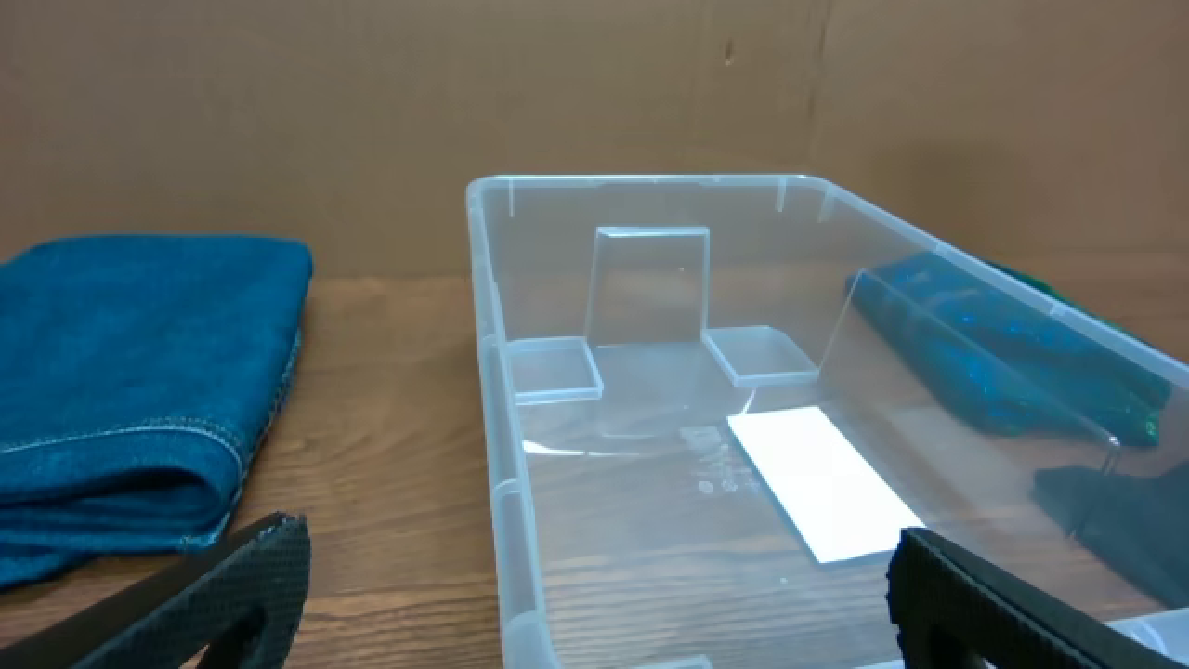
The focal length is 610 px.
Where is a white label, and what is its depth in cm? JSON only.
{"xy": [848, 513], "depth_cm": 34.0}
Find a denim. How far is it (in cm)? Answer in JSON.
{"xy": [151, 322], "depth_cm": 38.3}
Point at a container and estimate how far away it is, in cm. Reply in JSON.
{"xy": [699, 303], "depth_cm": 48.7}
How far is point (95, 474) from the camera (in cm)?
26.4
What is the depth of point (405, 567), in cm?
29.6
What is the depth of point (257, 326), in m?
0.377
